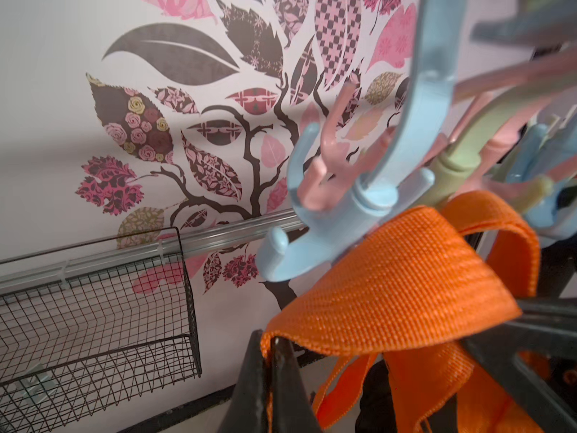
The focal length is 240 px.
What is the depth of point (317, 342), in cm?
7.8
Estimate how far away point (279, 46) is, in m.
0.360
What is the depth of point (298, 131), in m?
0.432
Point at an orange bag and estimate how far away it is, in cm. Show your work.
Position in the image: (412, 292)
Edges: (279, 313), (521, 311)
Apparent size = sqrt((521 - 279)^2 + (313 - 311)^2) = 242 px
True size ≈ 8.6 cm
Distance = focal length * true size / apparent size = 240 * 8.6 / 242 = 8.5 cm
